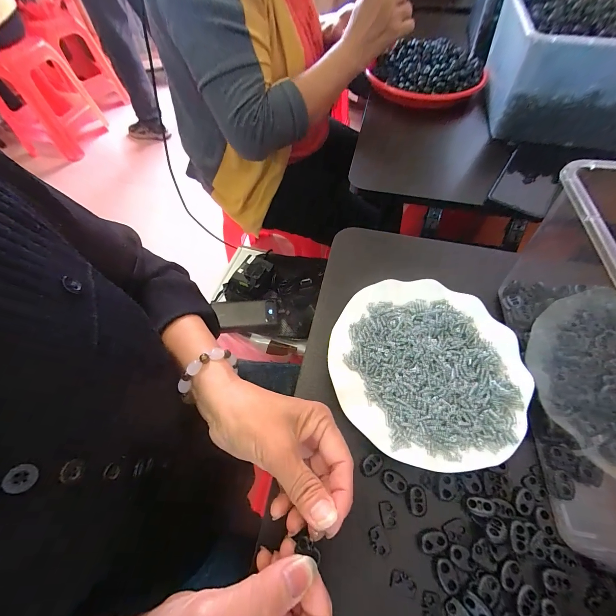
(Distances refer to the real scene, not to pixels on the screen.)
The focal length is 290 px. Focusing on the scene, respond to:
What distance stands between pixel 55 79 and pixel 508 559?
2.884 meters

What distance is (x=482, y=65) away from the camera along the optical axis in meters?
0.574

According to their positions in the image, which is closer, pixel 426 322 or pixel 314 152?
pixel 426 322

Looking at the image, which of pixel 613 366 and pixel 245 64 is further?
pixel 245 64

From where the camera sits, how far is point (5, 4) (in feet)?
4.535

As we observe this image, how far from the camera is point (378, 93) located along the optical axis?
0.566 metres

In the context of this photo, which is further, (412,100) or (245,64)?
(412,100)

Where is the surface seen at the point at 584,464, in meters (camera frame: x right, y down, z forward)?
(0.233, 0.132, 0.241)

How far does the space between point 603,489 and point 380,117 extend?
0.672 metres

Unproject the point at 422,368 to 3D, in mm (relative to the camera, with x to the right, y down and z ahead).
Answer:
(111, 58, 275)

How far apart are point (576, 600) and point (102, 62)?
119.15 inches

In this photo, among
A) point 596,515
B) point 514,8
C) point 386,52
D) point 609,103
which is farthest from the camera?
point 386,52

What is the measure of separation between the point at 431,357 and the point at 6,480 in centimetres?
29.9

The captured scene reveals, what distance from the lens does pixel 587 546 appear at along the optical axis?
0.216 m

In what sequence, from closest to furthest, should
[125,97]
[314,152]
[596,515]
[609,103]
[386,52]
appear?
[596,515] → [609,103] → [386,52] → [314,152] → [125,97]

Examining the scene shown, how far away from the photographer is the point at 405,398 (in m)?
0.265

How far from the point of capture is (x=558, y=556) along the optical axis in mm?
217

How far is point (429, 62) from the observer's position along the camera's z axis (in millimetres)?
564

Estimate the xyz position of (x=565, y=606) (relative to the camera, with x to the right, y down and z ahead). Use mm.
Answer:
(184, 214, 205)

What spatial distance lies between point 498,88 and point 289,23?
0.388 meters

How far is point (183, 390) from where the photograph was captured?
0.241 m

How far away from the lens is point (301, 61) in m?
0.584

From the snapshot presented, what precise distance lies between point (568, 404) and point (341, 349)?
0.206m
